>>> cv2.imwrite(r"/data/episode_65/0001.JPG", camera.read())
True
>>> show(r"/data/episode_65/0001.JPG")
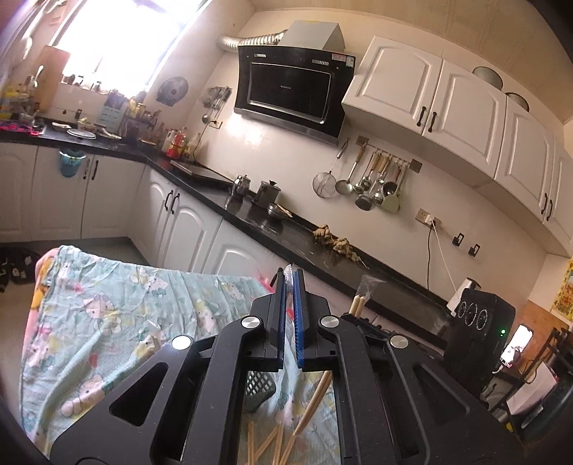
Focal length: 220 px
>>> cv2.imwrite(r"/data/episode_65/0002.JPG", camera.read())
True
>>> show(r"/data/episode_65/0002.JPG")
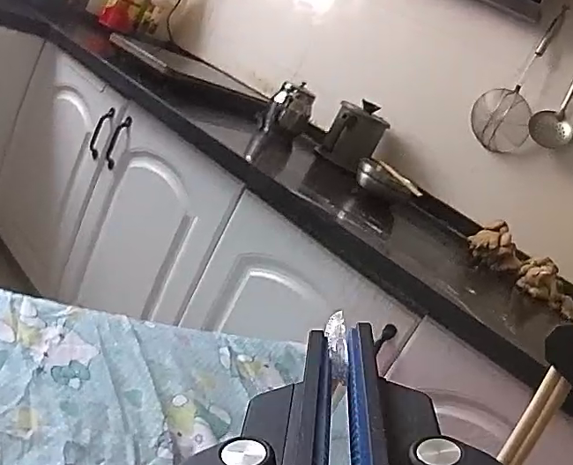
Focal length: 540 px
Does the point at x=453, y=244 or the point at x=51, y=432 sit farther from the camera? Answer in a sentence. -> Between the point at x=51, y=432 and the point at x=453, y=244, the one that lies farther from the camera is the point at x=453, y=244.
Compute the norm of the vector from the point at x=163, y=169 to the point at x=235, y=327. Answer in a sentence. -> The estimated distance from the point at x=235, y=327 to the point at x=163, y=169 is 35.2 centimetres.
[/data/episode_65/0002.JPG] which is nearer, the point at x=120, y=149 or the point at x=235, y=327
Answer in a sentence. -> The point at x=120, y=149 and the point at x=235, y=327 differ in depth, and the closer of them is the point at x=235, y=327.
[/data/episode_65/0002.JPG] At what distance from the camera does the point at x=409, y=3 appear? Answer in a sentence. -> The point at x=409, y=3 appears at a camera distance of 136.5 centimetres.
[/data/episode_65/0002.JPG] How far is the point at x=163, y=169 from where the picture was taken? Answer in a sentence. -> The point at x=163, y=169 appears at a camera distance of 108.0 centimetres.
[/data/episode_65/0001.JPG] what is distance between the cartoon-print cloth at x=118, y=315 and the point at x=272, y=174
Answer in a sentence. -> Taking depth into account, the cartoon-print cloth at x=118, y=315 and the point at x=272, y=174 are 130.1 centimetres apart.
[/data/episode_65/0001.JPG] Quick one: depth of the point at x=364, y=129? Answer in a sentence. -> From where the picture was taken, the point at x=364, y=129 is about 119.9 centimetres away.
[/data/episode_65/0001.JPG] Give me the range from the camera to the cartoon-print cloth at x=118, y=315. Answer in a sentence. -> The distance between the lens and the cartoon-print cloth at x=118, y=315 is 36.2 centimetres.
